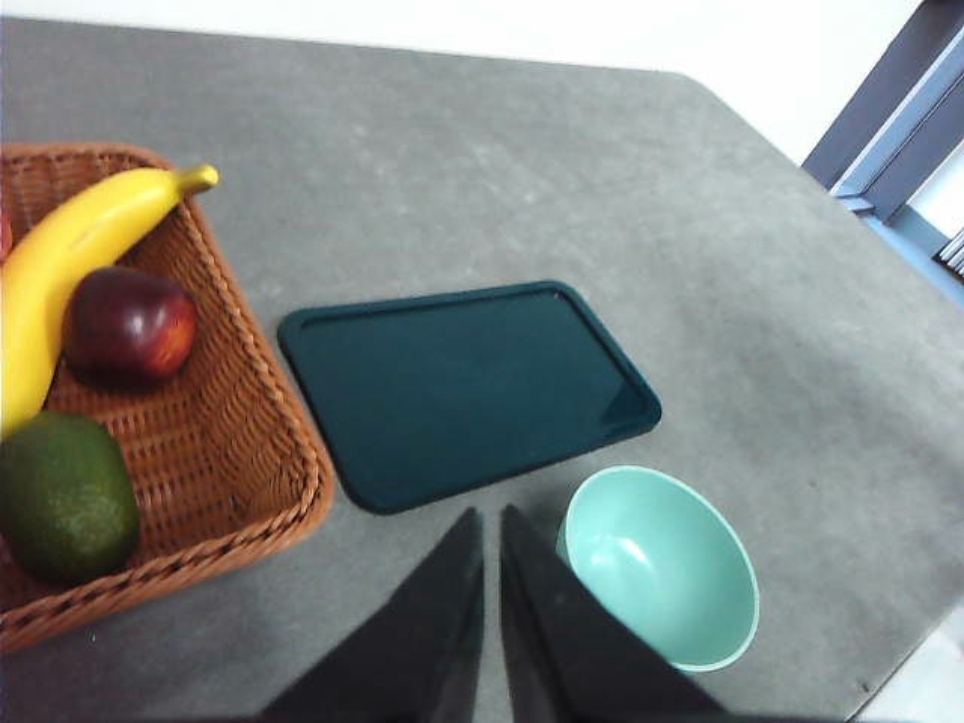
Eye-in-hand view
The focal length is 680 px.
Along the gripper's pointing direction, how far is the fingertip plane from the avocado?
About 142 mm along the axis.
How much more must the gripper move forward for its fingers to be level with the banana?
Estimated 264 mm.
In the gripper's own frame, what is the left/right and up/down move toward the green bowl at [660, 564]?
In the gripper frame, pointing the fingers straight at the green bowl at [660, 564] calls for a shift of 104 mm to the right and 201 mm down.
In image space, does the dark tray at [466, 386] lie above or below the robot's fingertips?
The dark tray at [466, 386] appears above the robot's fingertips in the image.
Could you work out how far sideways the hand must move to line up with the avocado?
My estimate is 178 mm to the left.
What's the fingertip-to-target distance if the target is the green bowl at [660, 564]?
About 342 mm.
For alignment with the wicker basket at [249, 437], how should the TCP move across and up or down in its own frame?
Move the gripper 129 mm to the left and 92 mm down.
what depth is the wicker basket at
Its depth is about 360 mm.
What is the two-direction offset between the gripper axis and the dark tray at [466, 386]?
The in-plane displacement from the gripper axis to the dark tray at [466, 386] amounts to 21 mm to the left and 117 mm down.
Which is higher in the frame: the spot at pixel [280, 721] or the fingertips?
The fingertips are higher in the frame.
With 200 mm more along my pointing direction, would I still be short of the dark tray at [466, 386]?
yes
